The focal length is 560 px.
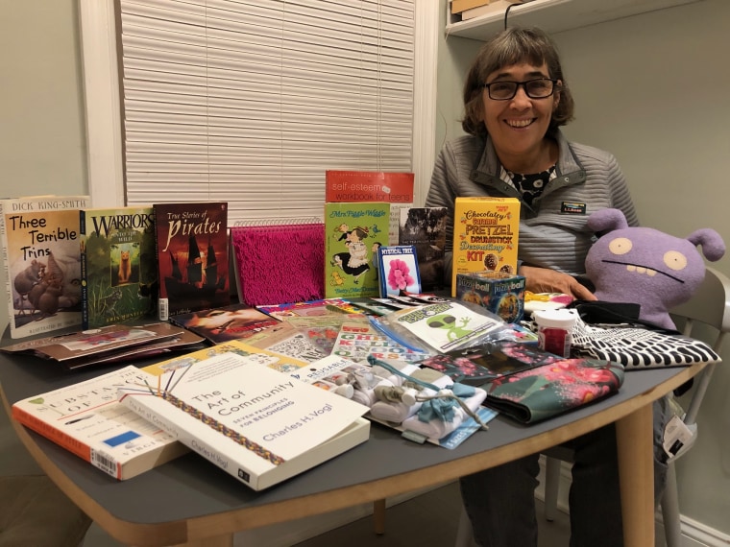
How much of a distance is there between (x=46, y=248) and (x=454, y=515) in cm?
158

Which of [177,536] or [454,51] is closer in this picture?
[177,536]

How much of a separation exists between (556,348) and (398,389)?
0.38 metres

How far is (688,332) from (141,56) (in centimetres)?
162

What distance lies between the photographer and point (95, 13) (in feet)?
4.32

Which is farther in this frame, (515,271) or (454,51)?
(454,51)

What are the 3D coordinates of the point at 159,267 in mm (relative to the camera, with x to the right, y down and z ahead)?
(-434, -13, 1177)

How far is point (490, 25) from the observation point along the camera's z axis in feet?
6.21

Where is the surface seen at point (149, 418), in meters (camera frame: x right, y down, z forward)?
(-0.26, 0.17, 0.66)

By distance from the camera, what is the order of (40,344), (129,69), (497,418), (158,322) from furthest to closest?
1. (129,69)
2. (158,322)
3. (40,344)
4. (497,418)

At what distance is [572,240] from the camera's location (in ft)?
5.20

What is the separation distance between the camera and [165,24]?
4.65ft

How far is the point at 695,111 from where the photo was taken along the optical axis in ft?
5.36

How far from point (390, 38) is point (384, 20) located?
0.06m

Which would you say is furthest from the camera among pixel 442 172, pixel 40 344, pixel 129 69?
pixel 442 172

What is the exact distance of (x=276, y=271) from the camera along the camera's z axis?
4.50 ft

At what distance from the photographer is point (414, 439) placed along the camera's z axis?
682 millimetres

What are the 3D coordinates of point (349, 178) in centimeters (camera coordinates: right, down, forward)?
(-4, -25, 150)

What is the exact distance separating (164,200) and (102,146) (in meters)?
0.20

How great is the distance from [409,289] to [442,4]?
114 cm

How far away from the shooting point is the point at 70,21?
4.28 feet

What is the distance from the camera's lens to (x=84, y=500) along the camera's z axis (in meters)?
0.56
